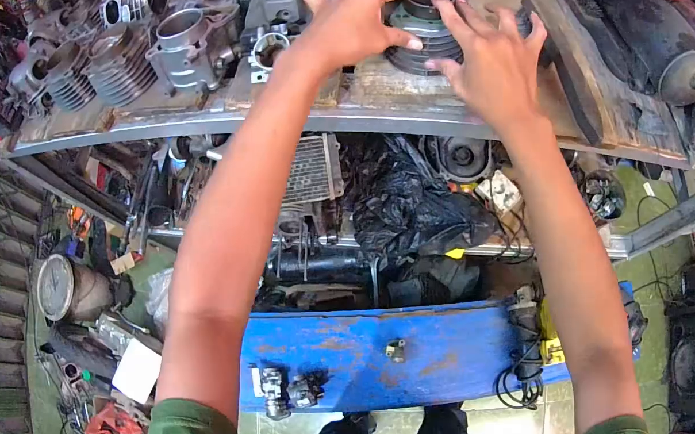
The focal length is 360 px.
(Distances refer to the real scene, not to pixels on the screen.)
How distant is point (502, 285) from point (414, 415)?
0.626 metres

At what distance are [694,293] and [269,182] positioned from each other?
1.939 m

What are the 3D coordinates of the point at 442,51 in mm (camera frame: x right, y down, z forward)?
(101, -186, 355)

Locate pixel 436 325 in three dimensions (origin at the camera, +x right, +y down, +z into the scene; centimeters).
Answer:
(23.3, 28.6, 88.4)

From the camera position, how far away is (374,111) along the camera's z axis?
41.3cm

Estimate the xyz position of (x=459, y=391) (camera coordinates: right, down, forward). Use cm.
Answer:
(28.5, 45.8, 81.5)

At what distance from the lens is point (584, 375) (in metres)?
0.250

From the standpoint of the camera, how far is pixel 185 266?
26.5cm

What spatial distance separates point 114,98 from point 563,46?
24.53 inches

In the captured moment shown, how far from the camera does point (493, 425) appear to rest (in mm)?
1098

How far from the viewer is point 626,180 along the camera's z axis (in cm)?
143.5

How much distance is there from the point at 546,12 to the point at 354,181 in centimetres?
60.9

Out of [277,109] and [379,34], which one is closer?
[277,109]

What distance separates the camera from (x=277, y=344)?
88.5cm

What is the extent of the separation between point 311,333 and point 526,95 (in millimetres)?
776

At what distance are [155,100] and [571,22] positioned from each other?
655 millimetres

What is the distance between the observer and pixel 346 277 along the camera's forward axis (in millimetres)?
1304

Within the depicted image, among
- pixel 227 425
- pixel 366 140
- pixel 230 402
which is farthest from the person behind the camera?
pixel 366 140

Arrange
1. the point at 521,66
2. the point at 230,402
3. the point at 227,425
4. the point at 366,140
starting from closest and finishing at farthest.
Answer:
the point at 227,425 < the point at 230,402 < the point at 521,66 < the point at 366,140

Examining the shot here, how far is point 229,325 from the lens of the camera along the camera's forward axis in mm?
281

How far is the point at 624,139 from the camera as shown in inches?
14.06

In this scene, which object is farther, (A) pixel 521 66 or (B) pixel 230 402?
(A) pixel 521 66
